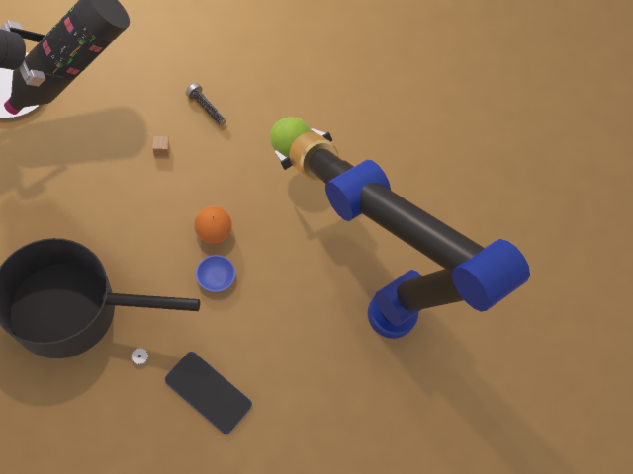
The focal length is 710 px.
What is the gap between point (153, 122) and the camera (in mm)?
1563

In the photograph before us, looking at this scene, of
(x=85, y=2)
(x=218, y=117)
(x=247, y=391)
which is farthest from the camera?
(x=218, y=117)

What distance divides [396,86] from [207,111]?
17.80 inches

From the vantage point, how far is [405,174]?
5.219ft

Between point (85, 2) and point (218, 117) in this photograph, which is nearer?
point (85, 2)

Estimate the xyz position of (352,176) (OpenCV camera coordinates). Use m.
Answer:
(0.060, -0.100, 1.175)

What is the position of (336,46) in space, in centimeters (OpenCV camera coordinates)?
(4.9, -45.8, 171.0)

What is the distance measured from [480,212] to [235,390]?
2.170 ft

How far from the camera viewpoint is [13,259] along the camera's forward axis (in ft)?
4.254

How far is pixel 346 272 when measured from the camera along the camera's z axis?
1.478 metres

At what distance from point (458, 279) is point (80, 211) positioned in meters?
0.815

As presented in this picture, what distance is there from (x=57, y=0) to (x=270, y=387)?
103.1 cm

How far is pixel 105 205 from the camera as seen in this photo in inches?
57.89

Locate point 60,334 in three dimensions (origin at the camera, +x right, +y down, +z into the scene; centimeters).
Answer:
(-48.4, 18.5, 135.0)

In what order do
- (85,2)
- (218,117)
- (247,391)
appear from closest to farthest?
1. (85,2)
2. (247,391)
3. (218,117)

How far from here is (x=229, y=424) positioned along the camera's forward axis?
1.318 meters

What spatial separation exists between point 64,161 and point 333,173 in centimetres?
62.6

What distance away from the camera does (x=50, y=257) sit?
137.0 centimetres

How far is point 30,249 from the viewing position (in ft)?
4.302

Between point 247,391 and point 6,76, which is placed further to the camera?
point 6,76

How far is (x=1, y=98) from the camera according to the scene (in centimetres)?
153.6

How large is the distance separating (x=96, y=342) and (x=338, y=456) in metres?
0.505
